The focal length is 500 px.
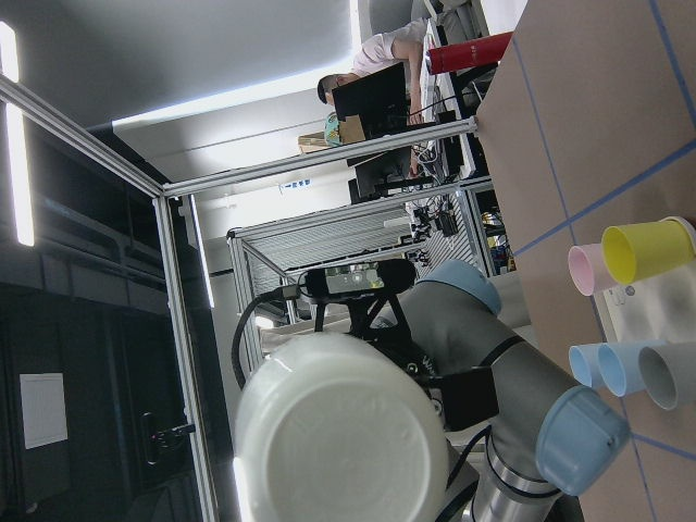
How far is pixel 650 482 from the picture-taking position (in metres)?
0.851

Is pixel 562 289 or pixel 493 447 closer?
pixel 493 447

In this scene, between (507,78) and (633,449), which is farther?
(507,78)

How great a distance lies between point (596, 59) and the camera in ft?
2.417

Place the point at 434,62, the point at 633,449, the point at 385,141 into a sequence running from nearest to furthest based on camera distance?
the point at 633,449, the point at 434,62, the point at 385,141

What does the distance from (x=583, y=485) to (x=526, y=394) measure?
0.235 feet

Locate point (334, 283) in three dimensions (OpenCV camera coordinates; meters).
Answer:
(-0.011, 0.018, 0.378)

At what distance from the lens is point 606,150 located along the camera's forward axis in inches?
30.23

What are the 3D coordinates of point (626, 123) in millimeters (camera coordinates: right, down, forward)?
(386, -189, 698)

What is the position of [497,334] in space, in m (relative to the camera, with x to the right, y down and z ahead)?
(0.126, 0.064, 0.426)

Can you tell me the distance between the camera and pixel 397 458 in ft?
0.938

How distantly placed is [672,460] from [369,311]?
66.3 cm

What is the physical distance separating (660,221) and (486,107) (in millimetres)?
746

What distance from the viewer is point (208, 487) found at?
1.318 m

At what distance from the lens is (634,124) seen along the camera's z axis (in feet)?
2.235

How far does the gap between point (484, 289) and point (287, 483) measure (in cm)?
29.0

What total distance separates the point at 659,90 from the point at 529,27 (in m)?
0.397

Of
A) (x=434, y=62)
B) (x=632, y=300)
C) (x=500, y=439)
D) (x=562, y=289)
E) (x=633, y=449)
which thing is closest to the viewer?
(x=500, y=439)

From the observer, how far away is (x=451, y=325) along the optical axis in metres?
0.446

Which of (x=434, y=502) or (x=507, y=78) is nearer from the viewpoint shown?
(x=434, y=502)

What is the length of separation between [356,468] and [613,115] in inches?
26.21

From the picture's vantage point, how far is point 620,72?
68.6 centimetres

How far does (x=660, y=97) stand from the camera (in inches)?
24.16
